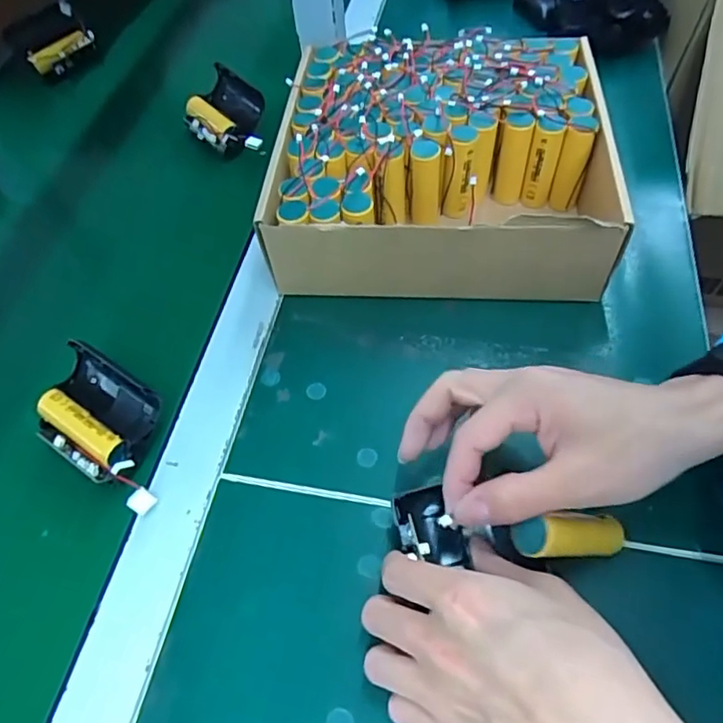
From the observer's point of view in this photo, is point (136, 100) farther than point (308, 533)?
Yes

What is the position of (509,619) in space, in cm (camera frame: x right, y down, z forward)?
(5.9, 10.3, 23.3)

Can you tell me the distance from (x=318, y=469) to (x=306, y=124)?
0.259m

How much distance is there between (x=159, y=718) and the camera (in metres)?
0.289

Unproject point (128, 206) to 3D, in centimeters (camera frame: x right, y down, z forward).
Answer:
(-38.2, -25.5, 93.5)

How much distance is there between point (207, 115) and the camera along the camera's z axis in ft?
1.813

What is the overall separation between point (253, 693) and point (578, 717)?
0.164 meters

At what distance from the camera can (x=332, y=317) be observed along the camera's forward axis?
425mm

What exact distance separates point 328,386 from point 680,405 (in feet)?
0.688

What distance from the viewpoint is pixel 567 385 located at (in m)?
0.268

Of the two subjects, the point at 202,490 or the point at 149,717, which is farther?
the point at 202,490

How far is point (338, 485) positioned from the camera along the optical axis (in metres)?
0.353

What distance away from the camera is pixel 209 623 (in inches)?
12.34

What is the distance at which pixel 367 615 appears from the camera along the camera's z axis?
0.909 feet

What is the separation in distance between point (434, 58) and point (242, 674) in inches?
18.09

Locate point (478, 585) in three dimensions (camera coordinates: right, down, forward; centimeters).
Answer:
(5.0, 9.5, 24.9)

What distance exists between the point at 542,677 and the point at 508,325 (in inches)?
9.48

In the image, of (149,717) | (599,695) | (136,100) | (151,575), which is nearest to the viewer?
(599,695)

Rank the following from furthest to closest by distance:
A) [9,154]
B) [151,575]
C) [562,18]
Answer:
[9,154] → [562,18] → [151,575]

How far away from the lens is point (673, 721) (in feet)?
0.669

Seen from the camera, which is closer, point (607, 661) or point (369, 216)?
point (607, 661)

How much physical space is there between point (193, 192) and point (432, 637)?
0.911m

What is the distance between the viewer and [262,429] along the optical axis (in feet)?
1.239
